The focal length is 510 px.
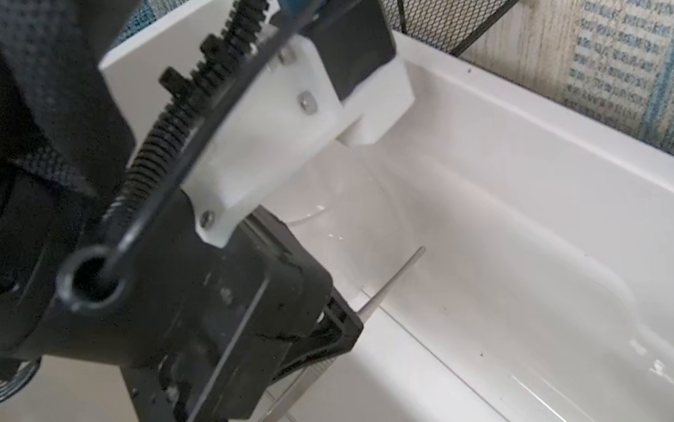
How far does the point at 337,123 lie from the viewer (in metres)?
0.169

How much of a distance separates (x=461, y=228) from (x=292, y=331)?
147 millimetres

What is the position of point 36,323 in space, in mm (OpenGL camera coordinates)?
(-75, -27, -130)

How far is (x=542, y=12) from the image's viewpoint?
1.351ft

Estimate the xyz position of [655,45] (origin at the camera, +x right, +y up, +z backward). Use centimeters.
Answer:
(22.5, 10.9, -35.4)

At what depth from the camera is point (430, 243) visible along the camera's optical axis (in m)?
0.310

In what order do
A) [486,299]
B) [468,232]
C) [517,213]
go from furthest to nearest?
[486,299], [468,232], [517,213]

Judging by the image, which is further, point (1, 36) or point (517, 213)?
point (517, 213)

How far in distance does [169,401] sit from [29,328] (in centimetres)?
4.4

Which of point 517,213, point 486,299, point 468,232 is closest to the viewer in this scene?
point 517,213

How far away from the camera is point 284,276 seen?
0.144 metres

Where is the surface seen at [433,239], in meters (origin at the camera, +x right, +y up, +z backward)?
(0.058, -0.016, -0.305)

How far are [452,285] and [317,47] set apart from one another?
0.201 m

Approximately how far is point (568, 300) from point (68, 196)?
0.209 m

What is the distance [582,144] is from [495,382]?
169 millimetres

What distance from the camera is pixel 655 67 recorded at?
0.362m

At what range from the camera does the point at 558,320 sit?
0.250m

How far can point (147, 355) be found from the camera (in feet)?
0.518

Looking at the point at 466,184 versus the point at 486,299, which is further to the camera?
the point at 486,299

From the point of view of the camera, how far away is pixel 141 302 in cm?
14.8

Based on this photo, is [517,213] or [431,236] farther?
[431,236]

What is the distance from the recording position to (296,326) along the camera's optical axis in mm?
153

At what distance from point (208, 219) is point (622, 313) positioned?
17.3 cm
